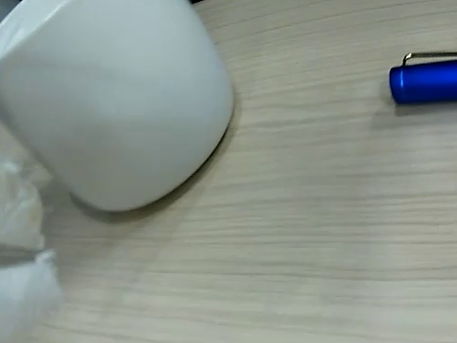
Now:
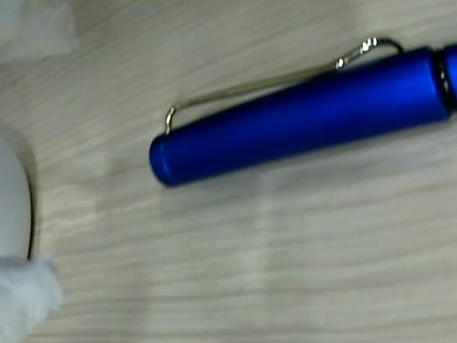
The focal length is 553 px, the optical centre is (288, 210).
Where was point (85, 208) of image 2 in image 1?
[291, 123]
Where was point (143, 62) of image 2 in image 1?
[360, 44]
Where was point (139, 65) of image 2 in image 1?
[357, 45]
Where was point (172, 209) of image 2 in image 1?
[383, 124]
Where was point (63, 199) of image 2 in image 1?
[265, 117]
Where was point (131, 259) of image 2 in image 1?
[337, 152]
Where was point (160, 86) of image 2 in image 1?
[377, 59]
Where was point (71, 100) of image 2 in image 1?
[283, 59]
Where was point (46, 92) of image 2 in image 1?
[252, 53]
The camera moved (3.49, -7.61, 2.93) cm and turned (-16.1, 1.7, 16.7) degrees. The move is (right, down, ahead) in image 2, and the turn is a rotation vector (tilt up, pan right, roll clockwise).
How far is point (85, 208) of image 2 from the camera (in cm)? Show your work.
Match in image 1: (291, 123)
Lens distortion: too large to triangulate
Estimated depth ≈ 13.9 cm
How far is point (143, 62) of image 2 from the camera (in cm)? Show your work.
Match in image 1: (360, 44)
Lens distortion: too large to triangulate
Estimated depth ≈ 14.0 cm
